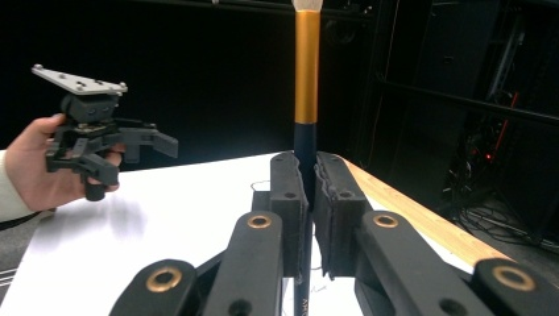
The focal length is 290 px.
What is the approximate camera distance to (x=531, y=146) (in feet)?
4.866

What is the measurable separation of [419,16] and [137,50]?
1242mm

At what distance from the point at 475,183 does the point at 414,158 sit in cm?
51.7

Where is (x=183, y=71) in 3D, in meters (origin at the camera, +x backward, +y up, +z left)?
(-1.050, 0.317, 0.349)

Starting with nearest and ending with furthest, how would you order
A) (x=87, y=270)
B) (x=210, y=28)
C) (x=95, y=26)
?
(x=87, y=270)
(x=95, y=26)
(x=210, y=28)

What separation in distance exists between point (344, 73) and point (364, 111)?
219mm

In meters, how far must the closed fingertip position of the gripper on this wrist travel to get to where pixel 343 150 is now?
1.497

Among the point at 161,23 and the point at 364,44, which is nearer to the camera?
the point at 161,23

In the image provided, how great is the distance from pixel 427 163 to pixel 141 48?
1448 millimetres

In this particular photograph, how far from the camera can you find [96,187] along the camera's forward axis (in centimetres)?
37.6

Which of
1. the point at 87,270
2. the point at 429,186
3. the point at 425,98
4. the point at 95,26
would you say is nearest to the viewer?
the point at 87,270

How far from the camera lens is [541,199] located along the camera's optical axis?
1.389 meters

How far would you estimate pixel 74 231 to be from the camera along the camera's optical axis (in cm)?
38.5

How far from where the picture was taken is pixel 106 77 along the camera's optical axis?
94.3 cm

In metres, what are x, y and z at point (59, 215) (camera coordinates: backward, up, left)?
(-0.414, -0.084, 0.319)

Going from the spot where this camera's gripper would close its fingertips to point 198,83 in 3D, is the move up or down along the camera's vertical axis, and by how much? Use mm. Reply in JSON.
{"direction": "up", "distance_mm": 289}

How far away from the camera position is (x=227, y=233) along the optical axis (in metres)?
0.401

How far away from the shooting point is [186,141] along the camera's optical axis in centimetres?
113.7

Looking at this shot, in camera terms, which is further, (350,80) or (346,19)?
(350,80)

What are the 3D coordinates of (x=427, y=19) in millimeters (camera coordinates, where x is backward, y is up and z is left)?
(-1366, 667, -715)

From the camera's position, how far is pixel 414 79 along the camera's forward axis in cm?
147.4

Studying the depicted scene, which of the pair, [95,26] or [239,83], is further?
[239,83]

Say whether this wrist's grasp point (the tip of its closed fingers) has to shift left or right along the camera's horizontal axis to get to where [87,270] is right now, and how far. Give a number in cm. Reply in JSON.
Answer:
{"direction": "left", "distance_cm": 22.7}

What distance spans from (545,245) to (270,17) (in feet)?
5.728

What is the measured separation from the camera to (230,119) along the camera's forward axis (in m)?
1.195

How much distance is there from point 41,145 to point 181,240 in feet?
0.657

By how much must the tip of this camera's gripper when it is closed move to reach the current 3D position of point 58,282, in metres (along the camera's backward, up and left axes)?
(-0.194, -0.128, 0.246)
